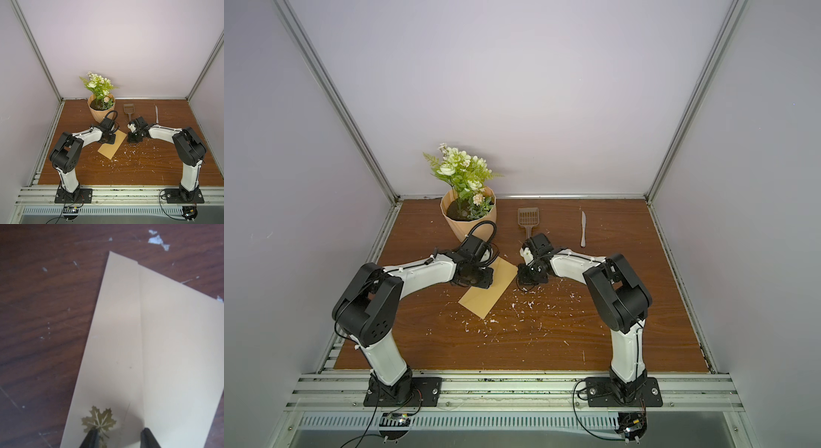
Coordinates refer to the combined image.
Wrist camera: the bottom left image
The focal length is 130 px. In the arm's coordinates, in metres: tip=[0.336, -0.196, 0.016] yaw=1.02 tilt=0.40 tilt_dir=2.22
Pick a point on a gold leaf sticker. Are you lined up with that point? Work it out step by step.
Gold leaf sticker: at (99, 421)
Where the gripper would land: (117, 423)
Offset right in the picture ≈ -0.013 m
Offset up in the picture ≈ 0.004 m
Picture right, in the arm's axes = (cos(yaw), sin(yaw)) = (cos(1.02), sin(1.02)) = (0.523, 0.852)
Picture up, in the arm's axes = (-sin(yaw), cos(yaw)) = (-0.852, 0.523)
Move = offset right × picture right + offset up × picture up = -0.013 × (0.523, 0.852) + 0.004 × (-0.852, 0.523) = (-0.010, -0.009) m
Goal = tip + move = (0.336, -0.196) + (-0.010, -0.009) = (0.326, -0.205) m
Length of the move = √((-0.010)² + (-0.009)²) = 0.013 m
Lined up (within 0.02 m)? 0.013 < 0.02, so yes
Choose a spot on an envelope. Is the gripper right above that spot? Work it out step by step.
Envelope: at (165, 348)
Where the gripper would land: (117, 423)
Offset right in the picture ≈ 0.033 m
Offset up in the picture ≈ 0.049 m
Picture right, in the arm's axes = (cos(yaw), sin(yaw)) = (cos(1.02), sin(1.02)) = (0.523, 0.852)
Picture up, in the arm's axes = (-sin(yaw), cos(yaw)) = (-0.852, 0.523)
Move = offset right × picture right + offset up × picture up = 0.033 × (0.523, 0.852) + 0.049 × (-0.852, 0.523) = (-0.024, 0.054) m
Goal = tip + move = (0.336, -0.196) + (-0.024, 0.054) = (0.312, -0.142) m
Length of the move = √((-0.024)² + 0.054²) = 0.059 m
Lined up (within 0.02 m)? 0.059 ≥ 0.02, so no
